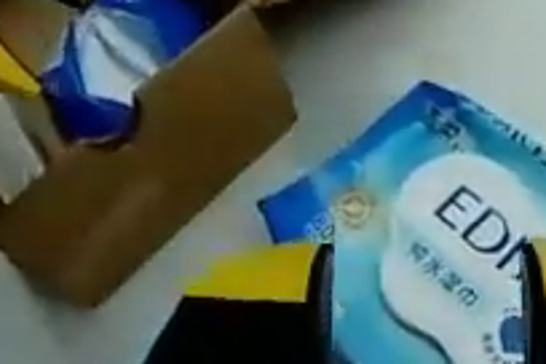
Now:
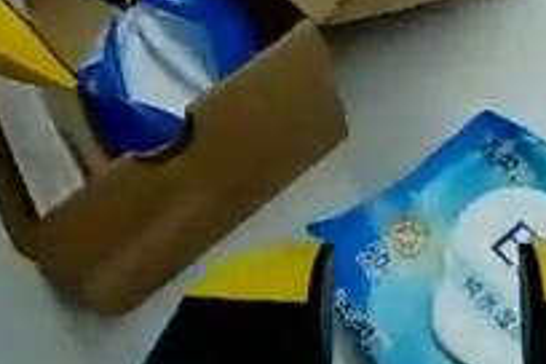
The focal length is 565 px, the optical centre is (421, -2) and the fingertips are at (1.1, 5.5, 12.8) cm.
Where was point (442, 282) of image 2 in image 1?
[389, 249]
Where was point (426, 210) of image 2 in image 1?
[370, 180]
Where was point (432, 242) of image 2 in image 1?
[377, 211]
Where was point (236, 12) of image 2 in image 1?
[185, 8]
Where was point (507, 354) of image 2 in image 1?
[456, 319]
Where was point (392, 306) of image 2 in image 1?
[341, 275]
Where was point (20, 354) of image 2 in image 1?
[1, 350]
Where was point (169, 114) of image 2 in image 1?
[120, 103]
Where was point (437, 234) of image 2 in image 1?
[382, 203]
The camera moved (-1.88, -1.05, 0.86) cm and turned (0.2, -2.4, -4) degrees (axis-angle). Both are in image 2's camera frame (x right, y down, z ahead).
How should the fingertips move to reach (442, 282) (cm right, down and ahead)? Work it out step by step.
In image 1: (389, 249)
Lens distortion: too large to triangulate
Depth by eye: about 19.3 cm
Right of the camera: about 0.8 cm
Down from the camera: about 10.7 cm
Offset = (right, down, depth) - fingertips = (0.8, 10.7, 19.3) - (1.1, 5.5, 12.8) = (-0.3, 5.2, 6.5) cm
Would closing now pinch that exact spot? no
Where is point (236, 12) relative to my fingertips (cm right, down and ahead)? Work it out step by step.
In image 1: (185, 8)
Lens distortion: too large to triangulate
Depth by eye: about 27.0 cm
Right of the camera: about -9.2 cm
Down from the camera: about 0.7 cm
Offset = (right, down, depth) - fingertips = (-9.2, 0.7, 27.0) - (1.1, 5.5, 12.8) = (-10.3, -4.8, 14.2) cm
Would closing now pinch that exact spot? no
